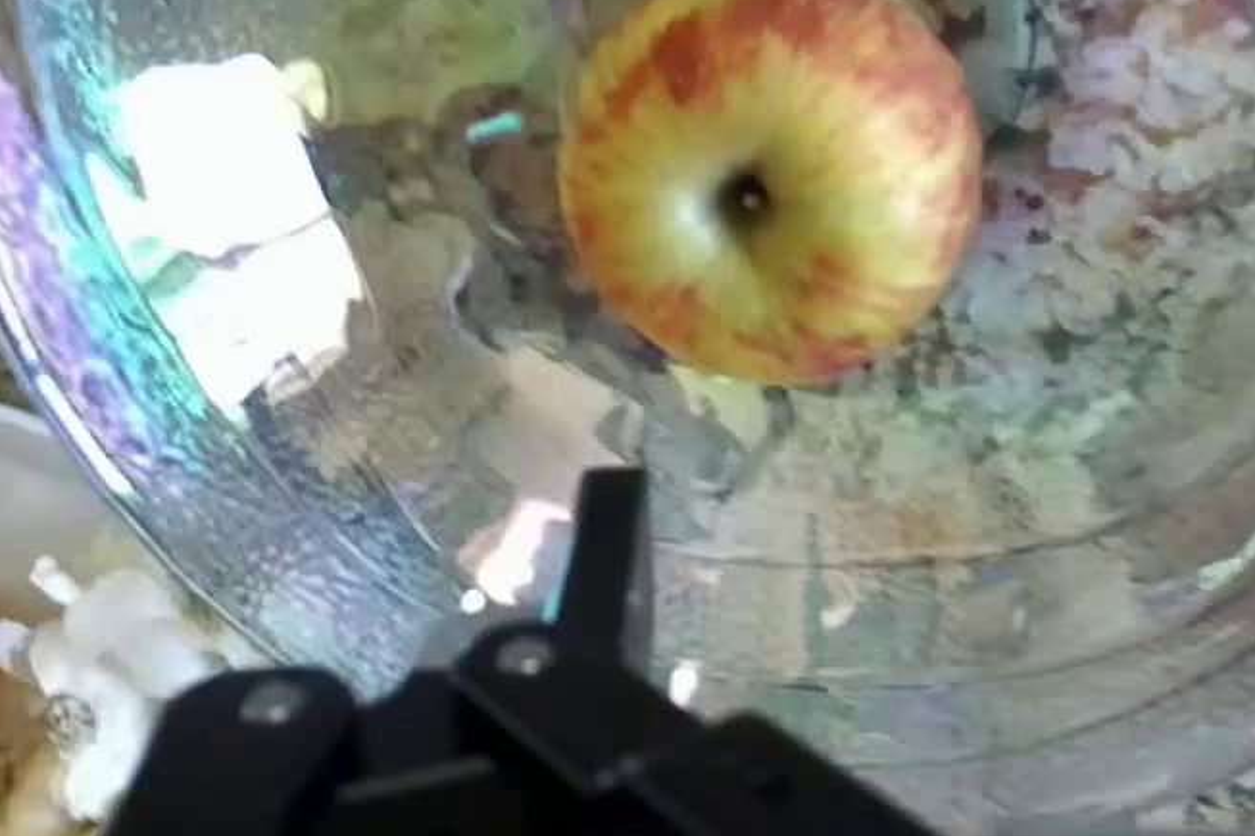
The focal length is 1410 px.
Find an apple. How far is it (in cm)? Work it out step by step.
Location: (771, 143)
Edge pixels: (573, 113), (975, 223)
Span in pixels = sqrt((975 - 573)^2 + (223 - 113)^2) = 417 px
True span: about 7.7 cm
Distance = focal length * true span / span in pixels = 1410 * 7.7 / 417 = 26.0 cm
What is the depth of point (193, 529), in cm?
28.7
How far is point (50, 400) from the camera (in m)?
0.27
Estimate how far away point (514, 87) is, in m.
0.33
